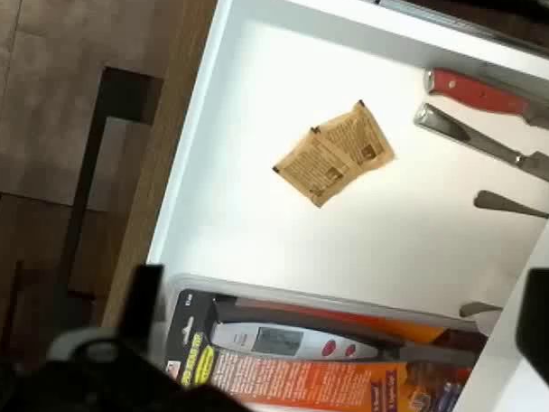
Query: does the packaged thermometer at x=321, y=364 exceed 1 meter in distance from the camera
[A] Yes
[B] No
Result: [B] No
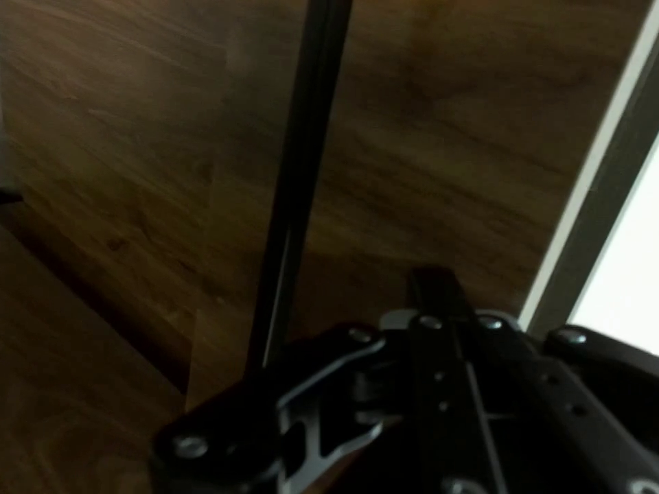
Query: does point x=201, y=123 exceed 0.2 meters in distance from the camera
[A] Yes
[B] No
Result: [A] Yes
